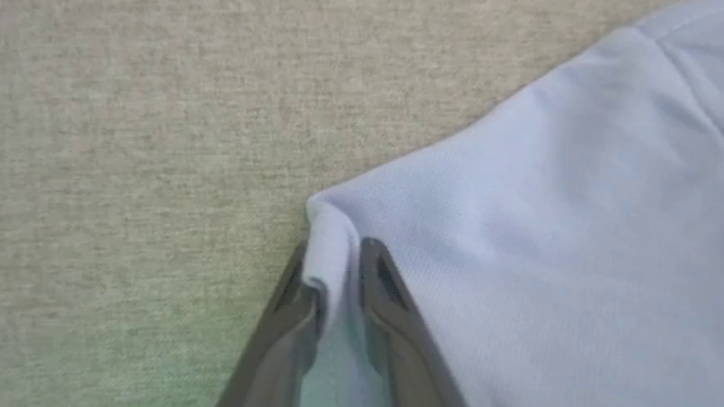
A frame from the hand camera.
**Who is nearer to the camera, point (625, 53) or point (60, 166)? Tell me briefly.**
That's point (60, 166).

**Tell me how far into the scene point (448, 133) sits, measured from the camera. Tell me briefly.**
Somewhere near 11.1 cm.

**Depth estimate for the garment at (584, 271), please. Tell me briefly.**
That's 10.8 cm.

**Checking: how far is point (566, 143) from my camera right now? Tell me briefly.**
Point (566, 143) sits about 11.3 cm away.

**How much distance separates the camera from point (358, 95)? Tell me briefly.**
Point (358, 95) sits about 10.8 cm away.

